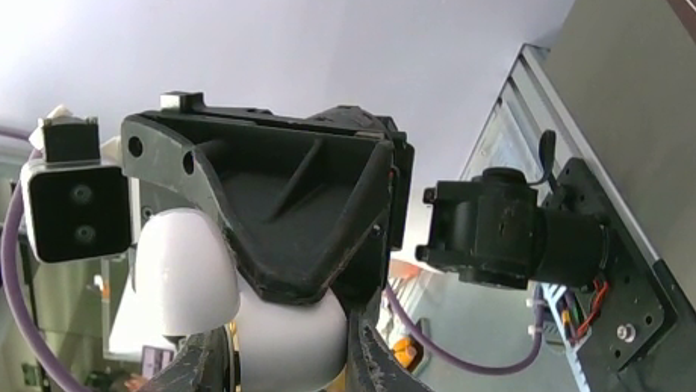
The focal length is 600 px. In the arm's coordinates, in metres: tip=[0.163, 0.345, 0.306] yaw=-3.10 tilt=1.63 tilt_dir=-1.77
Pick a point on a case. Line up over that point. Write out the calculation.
Case: pixel (286, 333)
Spot straight below the gripper: right of the picture
Gap right in the picture ≈ 0.010 m (as if seen from straight overhead; perspective puts the point's pixel left of the landing spot)
Gap up in the picture ≈ -0.014 m
Picture right, in the arm's axes = (cos(yaw), sin(yaw)) = (cos(-3.10), sin(-3.10)) = (-0.999, -0.042)
Picture up, in the arm's axes = (-sin(yaw), cos(yaw)) = (0.042, -0.999)
Move = gap right * picture right + gap up * picture up = 0.010 * (-0.999, -0.042) + (-0.014) * (0.042, -0.999) = (-0.011, 0.014) m
Goal = tip + move = (0.163, 0.345) + (-0.011, 0.014) = (0.152, 0.359) m
Length of the move = sqrt((-0.011)^2 + 0.014^2) = 0.018 m
Lined up to begin with (within 0.02 m)? 0.018 < 0.02, so yes
